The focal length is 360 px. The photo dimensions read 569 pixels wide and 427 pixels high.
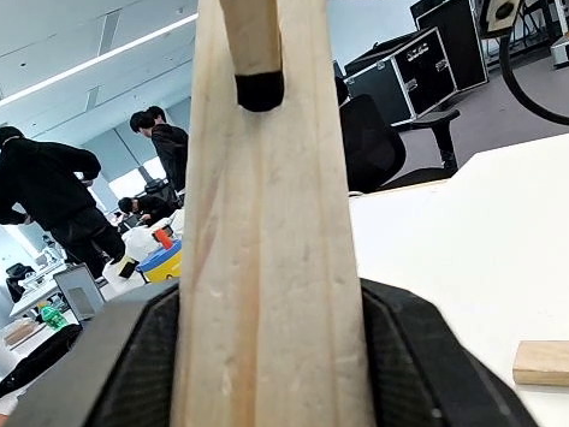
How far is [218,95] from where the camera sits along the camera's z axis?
0.10 m

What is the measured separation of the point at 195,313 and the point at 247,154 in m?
0.04

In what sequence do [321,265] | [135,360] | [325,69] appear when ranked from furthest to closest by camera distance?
[325,69]
[321,265]
[135,360]

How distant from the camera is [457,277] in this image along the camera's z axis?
1.603ft

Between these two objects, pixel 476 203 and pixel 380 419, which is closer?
pixel 380 419

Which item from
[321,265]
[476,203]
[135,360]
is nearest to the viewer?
[135,360]

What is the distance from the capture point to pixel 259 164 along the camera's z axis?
91mm

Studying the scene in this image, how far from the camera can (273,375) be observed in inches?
2.74

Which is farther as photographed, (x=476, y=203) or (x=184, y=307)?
(x=476, y=203)

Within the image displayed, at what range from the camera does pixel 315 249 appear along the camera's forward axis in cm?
8.1

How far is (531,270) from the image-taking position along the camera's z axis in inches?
17.12

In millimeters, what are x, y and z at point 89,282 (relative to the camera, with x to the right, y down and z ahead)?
(-507, 177, 909)

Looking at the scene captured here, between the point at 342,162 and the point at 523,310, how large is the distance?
39.4 centimetres

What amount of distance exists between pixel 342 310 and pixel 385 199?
848mm

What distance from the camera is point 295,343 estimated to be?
0.07 metres

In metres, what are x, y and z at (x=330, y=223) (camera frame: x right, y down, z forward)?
(0.010, 0.002, 0.084)

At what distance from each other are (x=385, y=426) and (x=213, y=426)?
0.03 metres

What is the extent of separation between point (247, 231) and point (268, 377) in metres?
0.03

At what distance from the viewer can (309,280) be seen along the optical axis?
7.8 cm

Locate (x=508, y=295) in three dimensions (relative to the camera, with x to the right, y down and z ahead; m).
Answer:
(0.252, 0.093, 0.417)

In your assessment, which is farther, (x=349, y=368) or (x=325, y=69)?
(x=325, y=69)

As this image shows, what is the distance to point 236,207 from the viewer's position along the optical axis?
0.09 metres

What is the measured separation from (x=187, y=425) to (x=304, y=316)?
0.105 feet
